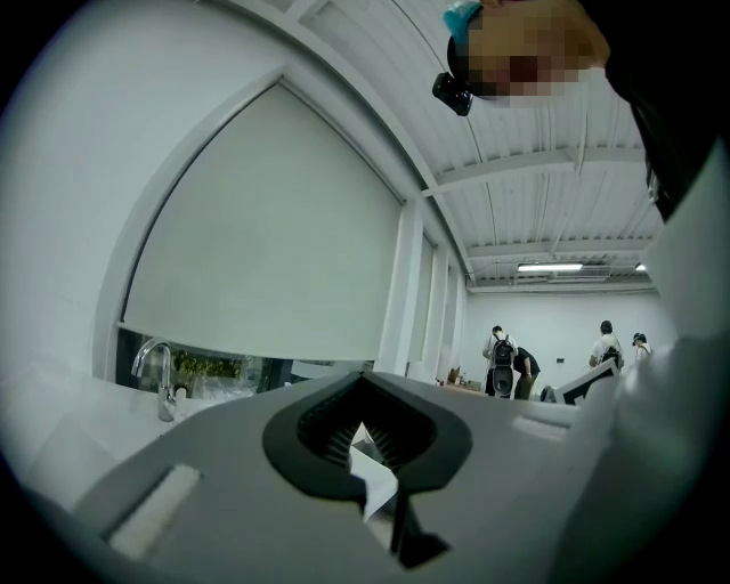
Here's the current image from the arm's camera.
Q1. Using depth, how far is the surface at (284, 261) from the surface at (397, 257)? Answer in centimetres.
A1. It comes to 105 centimetres.

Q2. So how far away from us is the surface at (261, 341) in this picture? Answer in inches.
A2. Maybe 27 inches.

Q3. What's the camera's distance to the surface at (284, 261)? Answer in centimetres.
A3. Around 79 centimetres.

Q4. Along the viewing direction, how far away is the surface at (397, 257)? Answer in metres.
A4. Roughly 1.54 metres.

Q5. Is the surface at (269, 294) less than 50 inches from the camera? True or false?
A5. true

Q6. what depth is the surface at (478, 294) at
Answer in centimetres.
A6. Around 353 centimetres.

